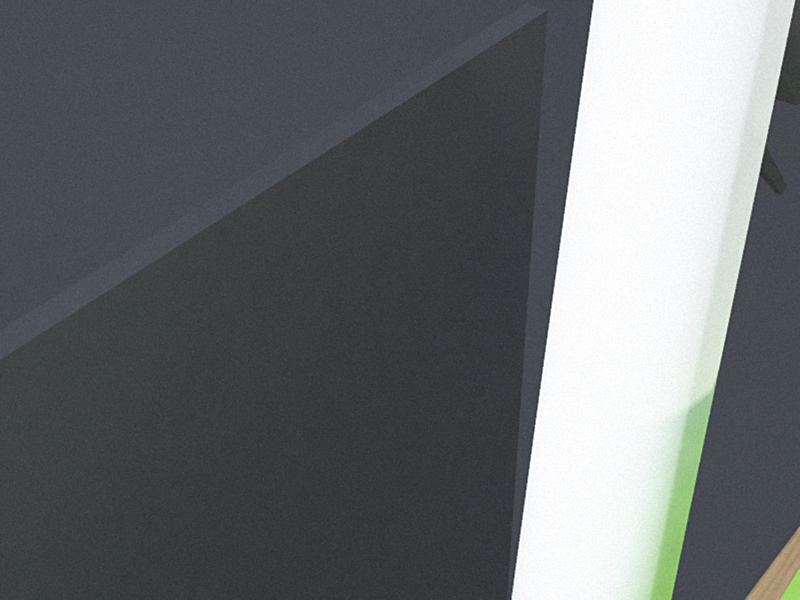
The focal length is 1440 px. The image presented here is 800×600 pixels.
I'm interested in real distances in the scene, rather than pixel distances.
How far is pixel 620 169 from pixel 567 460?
0.090 m

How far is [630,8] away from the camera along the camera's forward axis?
344mm

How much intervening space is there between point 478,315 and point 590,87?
0.859 meters

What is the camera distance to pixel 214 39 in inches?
114.86

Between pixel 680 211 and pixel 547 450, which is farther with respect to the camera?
pixel 547 450

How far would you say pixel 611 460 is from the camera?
399 mm

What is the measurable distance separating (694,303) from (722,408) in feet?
5.529

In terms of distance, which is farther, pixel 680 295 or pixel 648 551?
pixel 648 551

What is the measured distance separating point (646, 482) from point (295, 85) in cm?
242.1

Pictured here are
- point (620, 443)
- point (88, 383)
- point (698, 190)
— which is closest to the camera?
point (698, 190)

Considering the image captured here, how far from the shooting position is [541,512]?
16.64 inches

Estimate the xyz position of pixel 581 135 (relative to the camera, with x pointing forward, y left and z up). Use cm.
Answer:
(37.4, -4.7, 4.3)

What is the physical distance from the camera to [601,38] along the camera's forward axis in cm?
35.6

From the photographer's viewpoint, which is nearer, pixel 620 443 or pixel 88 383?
pixel 620 443

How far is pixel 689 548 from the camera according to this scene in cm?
179.9

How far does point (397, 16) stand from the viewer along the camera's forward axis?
300.4 cm

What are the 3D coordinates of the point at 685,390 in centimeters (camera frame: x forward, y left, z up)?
(39.0, -7.7, -2.4)

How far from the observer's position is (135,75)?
9.166 ft

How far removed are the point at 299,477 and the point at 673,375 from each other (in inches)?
28.28

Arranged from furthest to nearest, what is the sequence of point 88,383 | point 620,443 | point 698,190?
point 88,383 > point 620,443 > point 698,190

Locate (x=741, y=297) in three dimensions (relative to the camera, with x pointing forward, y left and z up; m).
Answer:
(2.220, -0.526, 0.004)

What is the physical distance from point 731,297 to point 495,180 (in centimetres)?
77.4

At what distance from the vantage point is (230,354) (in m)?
0.947
